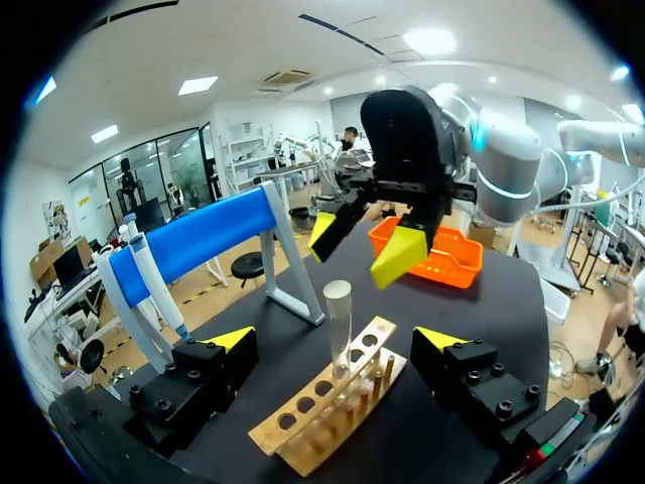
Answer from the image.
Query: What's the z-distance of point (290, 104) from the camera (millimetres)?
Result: roughly 4571 mm
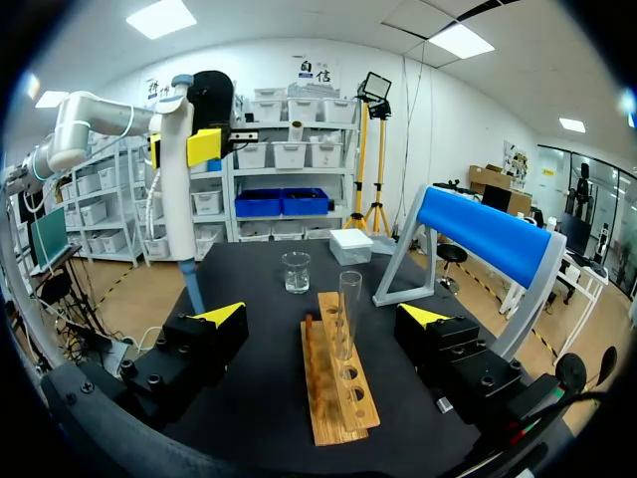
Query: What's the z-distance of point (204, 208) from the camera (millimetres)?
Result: roughly 1820 mm
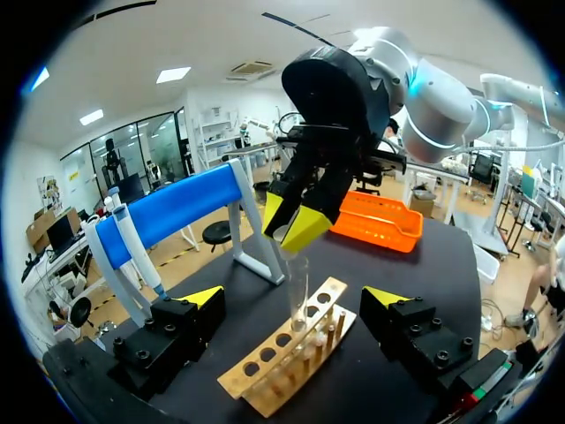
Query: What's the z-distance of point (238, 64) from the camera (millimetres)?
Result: roughly 2667 mm
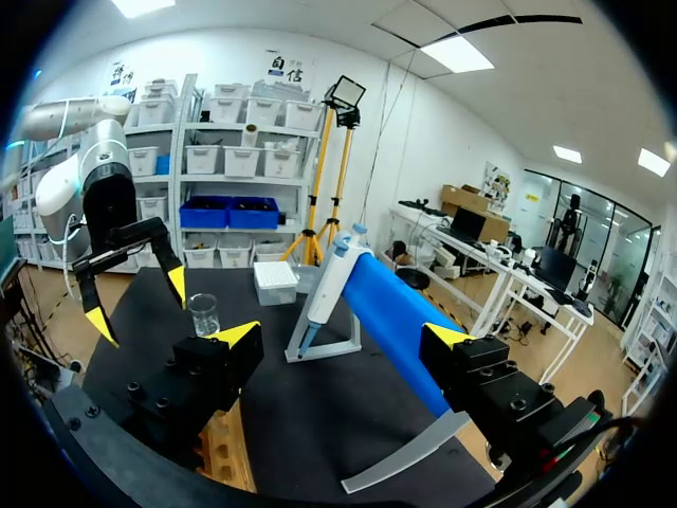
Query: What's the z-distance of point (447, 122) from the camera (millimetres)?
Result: roughly 2678 mm
